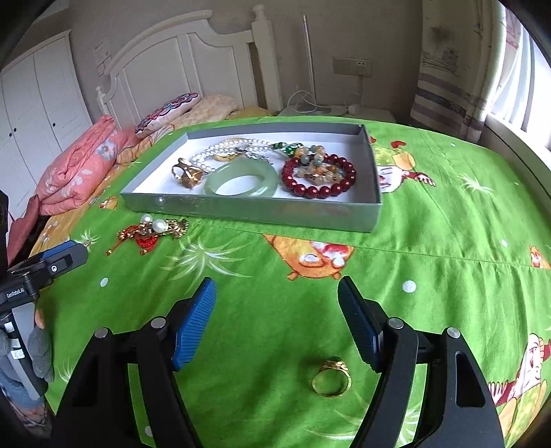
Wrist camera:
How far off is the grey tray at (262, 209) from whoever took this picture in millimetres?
roughly 170 mm
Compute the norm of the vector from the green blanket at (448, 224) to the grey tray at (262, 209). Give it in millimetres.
roughly 174 mm
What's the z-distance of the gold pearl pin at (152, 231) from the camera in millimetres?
roughly 192 mm
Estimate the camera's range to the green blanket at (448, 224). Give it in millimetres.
roughly 152 mm
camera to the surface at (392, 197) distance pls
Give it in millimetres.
roughly 186 mm
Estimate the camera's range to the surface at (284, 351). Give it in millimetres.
roughly 112 mm
